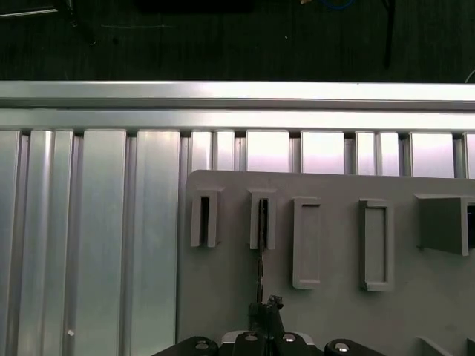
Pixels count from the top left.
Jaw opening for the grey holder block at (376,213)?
0.020 m
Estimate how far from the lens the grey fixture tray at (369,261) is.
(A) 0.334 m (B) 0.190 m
B
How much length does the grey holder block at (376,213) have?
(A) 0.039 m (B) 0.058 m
B
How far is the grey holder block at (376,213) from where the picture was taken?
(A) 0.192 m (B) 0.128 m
A
